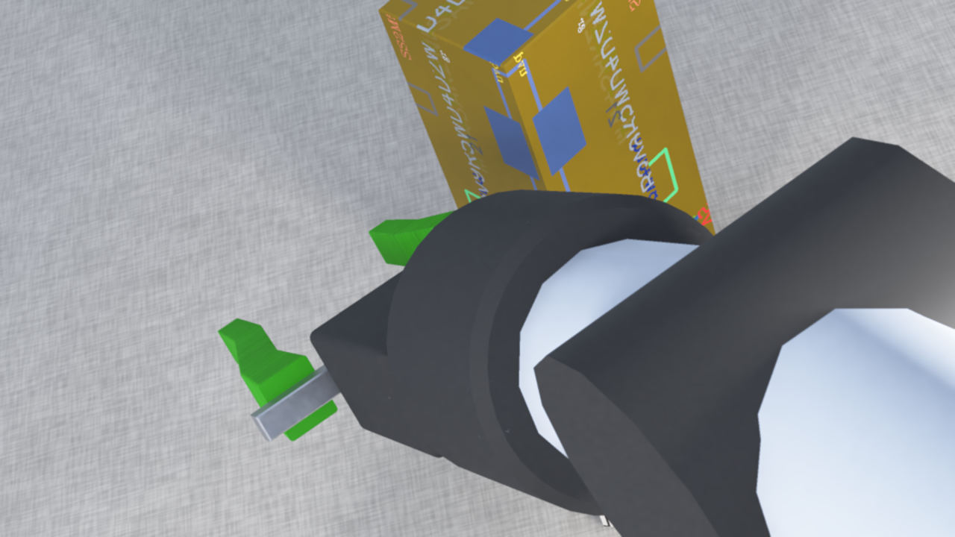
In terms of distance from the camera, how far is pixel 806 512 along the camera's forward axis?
0.978 ft

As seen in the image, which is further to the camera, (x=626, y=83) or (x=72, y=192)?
(x=72, y=192)

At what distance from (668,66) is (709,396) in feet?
1.296

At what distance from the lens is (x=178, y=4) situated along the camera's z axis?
1050 millimetres

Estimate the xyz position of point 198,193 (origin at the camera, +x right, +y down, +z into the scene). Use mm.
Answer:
(-141, -38, 931)

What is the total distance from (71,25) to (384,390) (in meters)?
0.659

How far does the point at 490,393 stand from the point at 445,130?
0.314 meters

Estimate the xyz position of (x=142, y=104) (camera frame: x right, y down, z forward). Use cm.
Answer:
(-18.1, -8.8, 99.5)

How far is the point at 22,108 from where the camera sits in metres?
1.023

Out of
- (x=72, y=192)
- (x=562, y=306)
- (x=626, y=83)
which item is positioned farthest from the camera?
(x=72, y=192)

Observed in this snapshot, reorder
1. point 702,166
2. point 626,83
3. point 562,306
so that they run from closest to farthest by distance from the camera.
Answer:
point 562,306
point 626,83
point 702,166

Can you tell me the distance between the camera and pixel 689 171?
734 millimetres

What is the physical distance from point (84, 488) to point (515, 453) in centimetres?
45.1

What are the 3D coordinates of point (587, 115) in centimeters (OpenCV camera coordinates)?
(4.0, -5.6, 67.5)

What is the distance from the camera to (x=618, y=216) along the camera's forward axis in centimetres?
41.3

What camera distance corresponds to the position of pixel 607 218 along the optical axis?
41.2 centimetres

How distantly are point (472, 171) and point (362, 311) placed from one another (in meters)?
0.226

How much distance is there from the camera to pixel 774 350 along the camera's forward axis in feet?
1.048

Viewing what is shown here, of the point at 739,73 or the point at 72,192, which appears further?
the point at 72,192

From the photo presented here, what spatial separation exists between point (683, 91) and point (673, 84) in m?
0.182

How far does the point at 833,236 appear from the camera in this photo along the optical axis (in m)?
0.331

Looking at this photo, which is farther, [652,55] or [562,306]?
[652,55]

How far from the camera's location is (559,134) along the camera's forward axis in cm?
66.9
